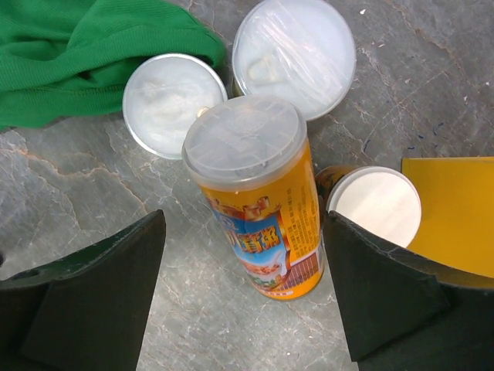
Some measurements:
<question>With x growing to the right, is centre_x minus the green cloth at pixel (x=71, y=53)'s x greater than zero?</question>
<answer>Yes.</answer>
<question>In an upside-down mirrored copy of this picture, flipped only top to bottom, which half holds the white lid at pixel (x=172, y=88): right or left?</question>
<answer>Left.</answer>
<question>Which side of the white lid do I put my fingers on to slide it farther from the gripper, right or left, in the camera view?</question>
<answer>Right.</answer>
